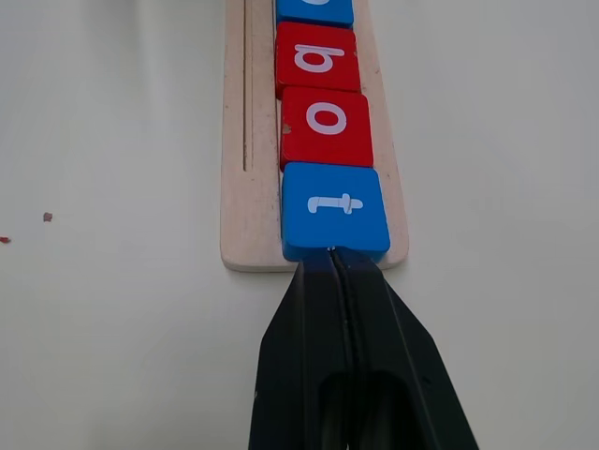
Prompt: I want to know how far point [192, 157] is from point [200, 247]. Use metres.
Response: about 0.037 m

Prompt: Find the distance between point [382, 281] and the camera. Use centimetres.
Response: about 7.5 cm

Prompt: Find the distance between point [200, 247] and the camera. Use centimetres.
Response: about 13.0 cm

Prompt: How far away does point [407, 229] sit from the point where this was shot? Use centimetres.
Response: about 14.2 cm

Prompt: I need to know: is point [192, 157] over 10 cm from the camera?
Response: yep

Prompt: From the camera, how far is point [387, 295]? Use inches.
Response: about 2.8 in

